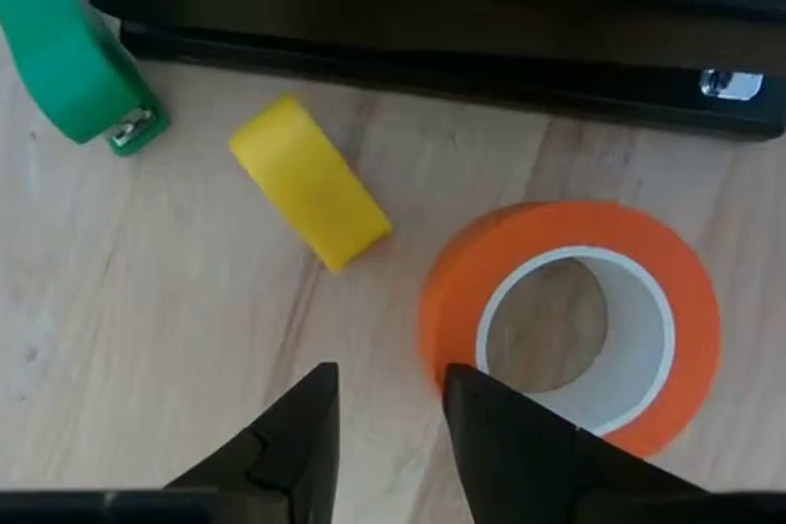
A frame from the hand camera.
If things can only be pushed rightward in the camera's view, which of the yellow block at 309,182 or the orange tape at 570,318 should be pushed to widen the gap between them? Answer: the orange tape
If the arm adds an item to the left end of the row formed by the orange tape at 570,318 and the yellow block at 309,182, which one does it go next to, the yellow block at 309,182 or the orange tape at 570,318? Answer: the yellow block
